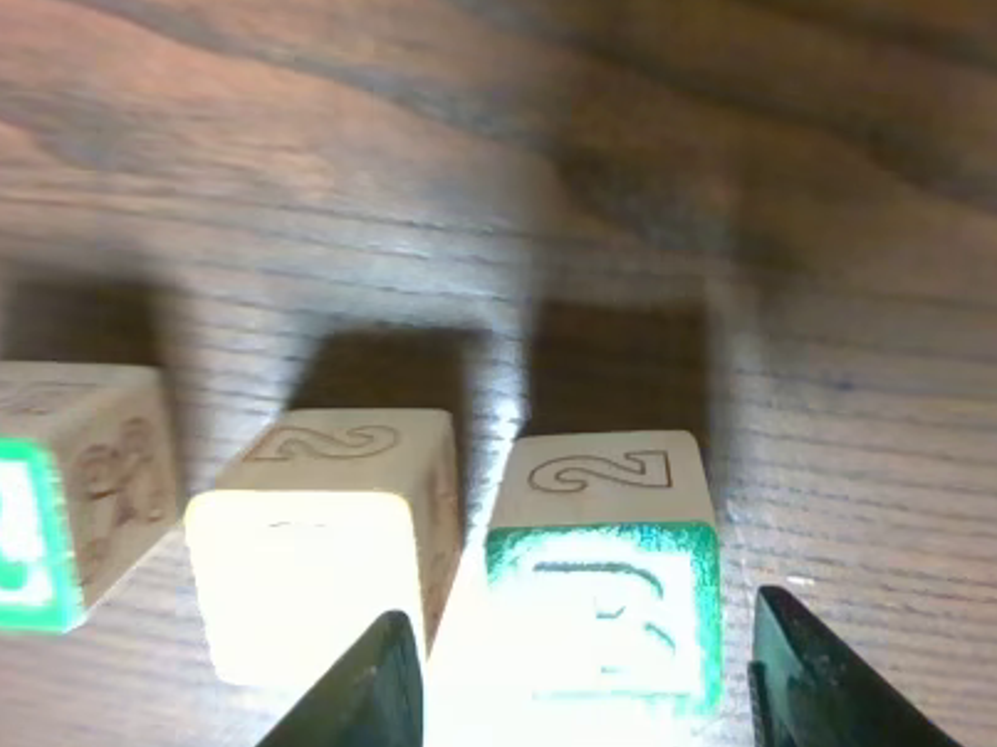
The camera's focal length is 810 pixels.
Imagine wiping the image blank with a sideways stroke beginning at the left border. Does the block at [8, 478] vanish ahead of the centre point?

yes

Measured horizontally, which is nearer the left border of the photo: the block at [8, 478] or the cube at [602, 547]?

the block

